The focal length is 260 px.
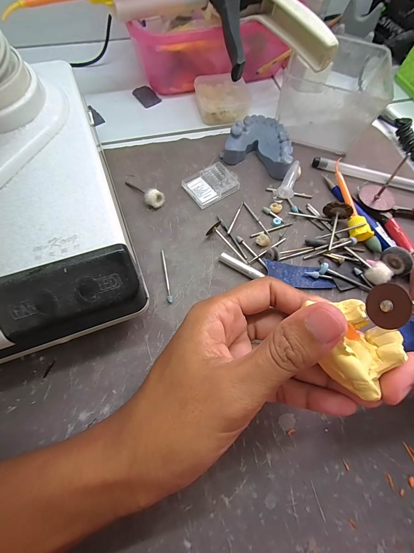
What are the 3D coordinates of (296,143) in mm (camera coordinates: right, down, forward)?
(96, -144, 286)

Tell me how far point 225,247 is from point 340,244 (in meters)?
0.100

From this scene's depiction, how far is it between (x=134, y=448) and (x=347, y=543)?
0.144 meters

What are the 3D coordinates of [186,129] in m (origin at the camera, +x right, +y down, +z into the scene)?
(-0.023, -0.160, 0.288)

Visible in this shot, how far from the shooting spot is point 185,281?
0.212m

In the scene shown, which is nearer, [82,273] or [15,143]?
[82,273]

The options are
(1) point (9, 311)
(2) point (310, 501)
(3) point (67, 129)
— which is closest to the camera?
(1) point (9, 311)

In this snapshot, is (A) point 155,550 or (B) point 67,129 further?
(B) point 67,129

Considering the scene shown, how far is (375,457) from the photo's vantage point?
0.559 feet

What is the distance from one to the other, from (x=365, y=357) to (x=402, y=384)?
1.8 cm

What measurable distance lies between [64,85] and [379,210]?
28.0 cm

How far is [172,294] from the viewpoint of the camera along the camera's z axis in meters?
0.205

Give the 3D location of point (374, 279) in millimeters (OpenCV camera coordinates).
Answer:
(134, 2, 212)

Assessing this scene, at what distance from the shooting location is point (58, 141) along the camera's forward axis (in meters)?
0.174

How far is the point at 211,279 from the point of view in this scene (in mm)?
214

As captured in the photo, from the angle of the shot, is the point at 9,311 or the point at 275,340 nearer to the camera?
the point at 275,340

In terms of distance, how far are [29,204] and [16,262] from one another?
0.038 metres

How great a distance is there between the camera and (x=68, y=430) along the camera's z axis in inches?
6.46

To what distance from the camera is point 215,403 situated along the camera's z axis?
10.6cm

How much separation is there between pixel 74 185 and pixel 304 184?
0.206 m

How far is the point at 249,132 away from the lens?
0.264 m

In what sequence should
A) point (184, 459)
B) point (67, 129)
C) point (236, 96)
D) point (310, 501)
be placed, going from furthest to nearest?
point (236, 96)
point (67, 129)
point (310, 501)
point (184, 459)

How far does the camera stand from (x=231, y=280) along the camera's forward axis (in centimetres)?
21.5
